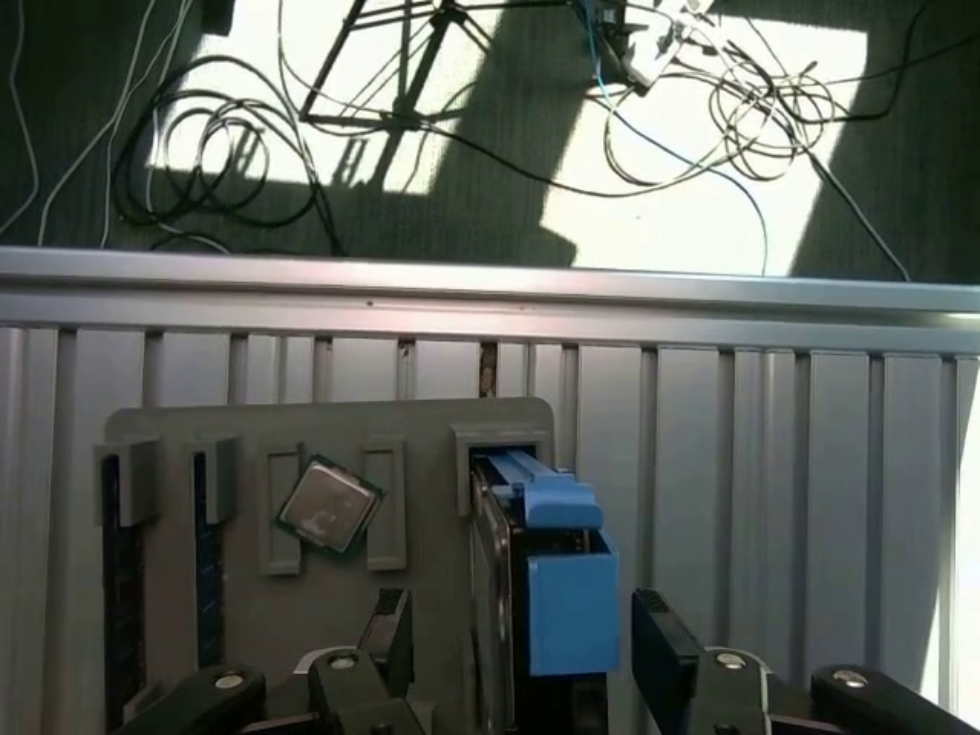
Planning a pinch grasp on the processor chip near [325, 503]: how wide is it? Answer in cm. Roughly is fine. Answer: I'd say 4 cm.
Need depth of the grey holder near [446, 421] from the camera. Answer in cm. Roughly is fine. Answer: Depth: 29 cm.
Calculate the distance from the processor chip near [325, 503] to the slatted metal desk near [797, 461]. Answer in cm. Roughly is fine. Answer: Somewhere around 23 cm.
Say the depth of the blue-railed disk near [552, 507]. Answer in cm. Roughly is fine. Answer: That's 13 cm.
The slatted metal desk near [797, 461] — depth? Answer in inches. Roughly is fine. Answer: 12 in, roughly.
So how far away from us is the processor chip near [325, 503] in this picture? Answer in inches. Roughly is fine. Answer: That's 11 in.
